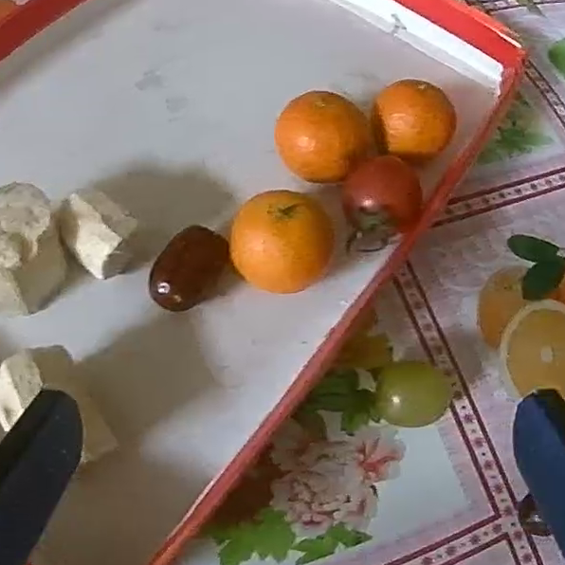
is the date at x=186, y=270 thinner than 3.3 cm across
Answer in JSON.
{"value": true}
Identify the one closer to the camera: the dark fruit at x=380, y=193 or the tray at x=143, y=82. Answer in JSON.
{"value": "dark fruit"}
